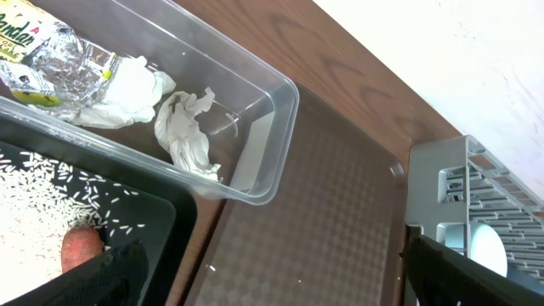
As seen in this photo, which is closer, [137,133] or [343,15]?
[137,133]

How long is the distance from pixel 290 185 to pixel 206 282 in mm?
153

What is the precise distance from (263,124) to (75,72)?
17.7 centimetres

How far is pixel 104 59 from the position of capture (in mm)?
237

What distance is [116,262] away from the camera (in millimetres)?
77

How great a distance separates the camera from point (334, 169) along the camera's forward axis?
418mm

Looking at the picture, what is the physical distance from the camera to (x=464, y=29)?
1.491ft

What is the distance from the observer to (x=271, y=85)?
0.930ft

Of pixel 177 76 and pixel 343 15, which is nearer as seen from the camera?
pixel 177 76

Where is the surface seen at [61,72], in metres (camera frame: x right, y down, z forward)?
(-0.178, -0.068, 0.228)

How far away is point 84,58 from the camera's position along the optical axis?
23.5 cm

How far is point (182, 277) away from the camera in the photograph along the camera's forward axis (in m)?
0.272

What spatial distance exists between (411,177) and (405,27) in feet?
0.878

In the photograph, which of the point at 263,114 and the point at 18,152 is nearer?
the point at 18,152

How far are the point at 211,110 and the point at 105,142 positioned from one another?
0.521ft

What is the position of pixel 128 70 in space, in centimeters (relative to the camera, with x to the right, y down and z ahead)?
(-14.0, -8.0, 26.4)

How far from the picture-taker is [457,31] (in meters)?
0.462
